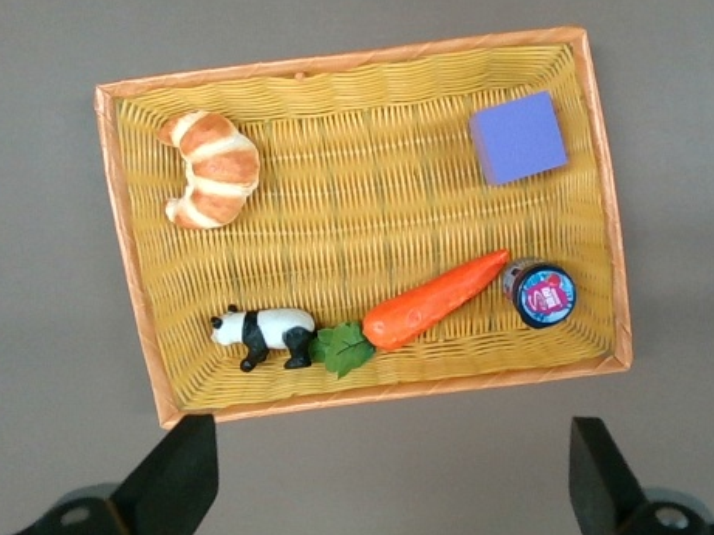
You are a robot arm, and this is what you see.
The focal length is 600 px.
<question>How long is the yellow tray at x=339, y=62 please?</question>
<answer>39.9 cm</answer>
